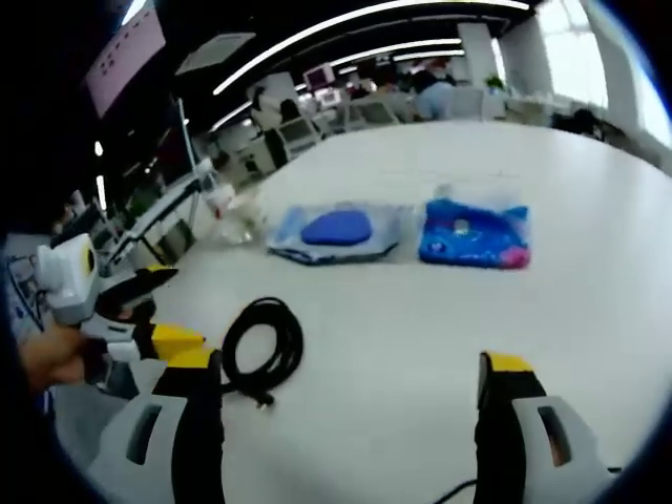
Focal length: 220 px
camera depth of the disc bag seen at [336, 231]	30.7 centimeters
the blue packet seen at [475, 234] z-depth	22.2 centimeters
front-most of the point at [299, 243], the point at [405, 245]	the point at [405, 245]
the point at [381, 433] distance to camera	12.3 centimeters
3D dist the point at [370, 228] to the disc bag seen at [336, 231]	4.8 centimeters
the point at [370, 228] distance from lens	29.0 centimeters
